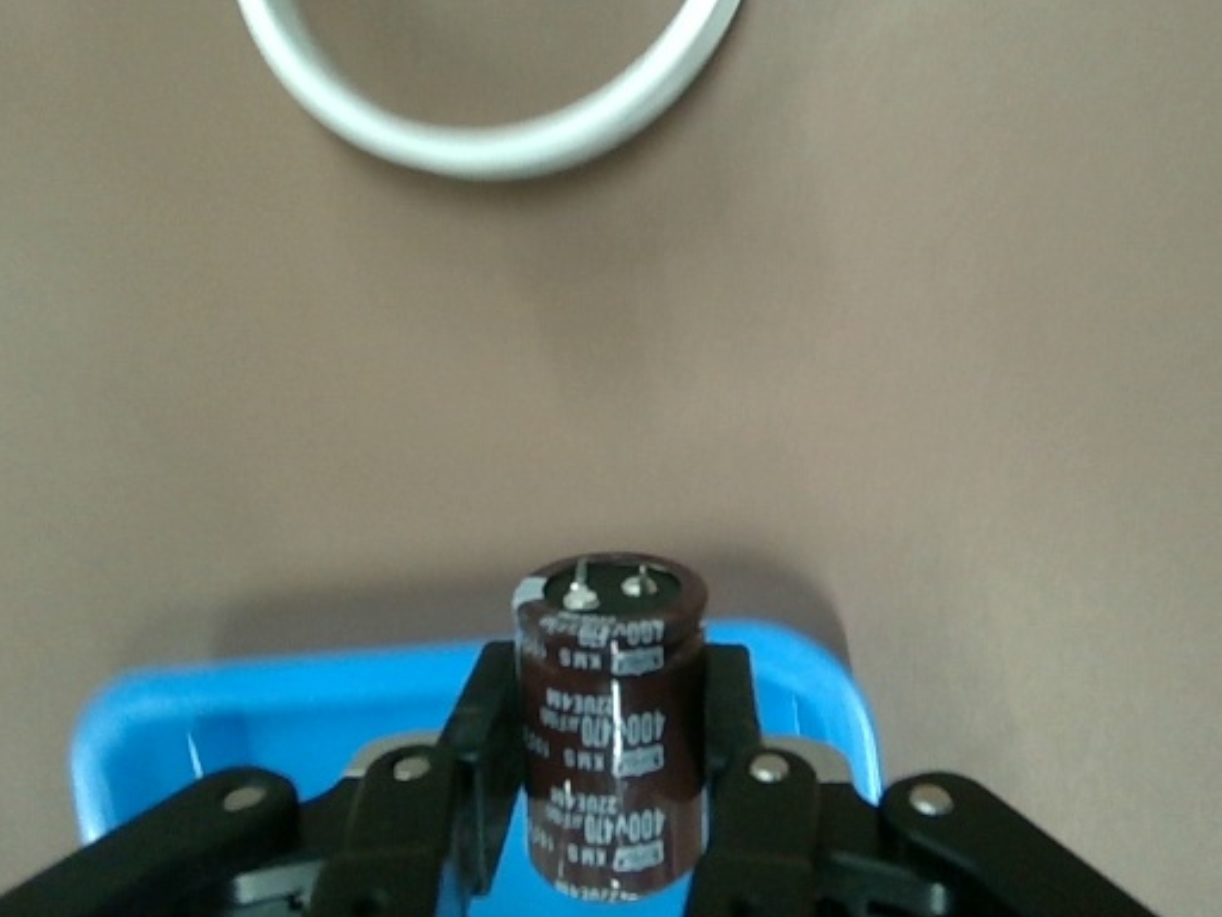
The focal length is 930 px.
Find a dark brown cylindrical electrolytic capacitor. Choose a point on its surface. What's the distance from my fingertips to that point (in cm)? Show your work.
Where the fingertips would meet: at (613, 730), depth ≈ 16.4 cm
Dark brown cylindrical electrolytic capacitor: at (607, 622), depth ≈ 13.5 cm
Ahead = object depth − fingertip depth = 13.5 − 16.4 = -2.9 cm
Right of the fingertips ≈ 0.1 cm
Down from the fingertips ≈ -2.7 cm
Distance = √(ahead² + right² + down²) = √((-2.9)² + 0.1² + (-2.7)²) = 4.0 cm
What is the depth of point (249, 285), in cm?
31.2
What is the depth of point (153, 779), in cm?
31.3
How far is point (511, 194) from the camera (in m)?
0.293
